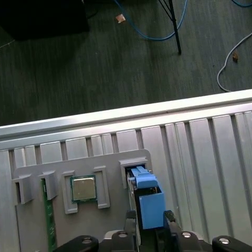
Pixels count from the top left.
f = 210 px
[request] I need to know: is the blue bracket at column 150, row 209 nearer the camera than the worktop at column 231, row 157 is?
[reply] yes
[request] is pixel column 72, row 139 further away than 70 cm from cam
[reply] no
[request] Tell me the distance between the worktop at column 231, row 157 and pixel column 161, row 33.
[reply] 105.4 cm
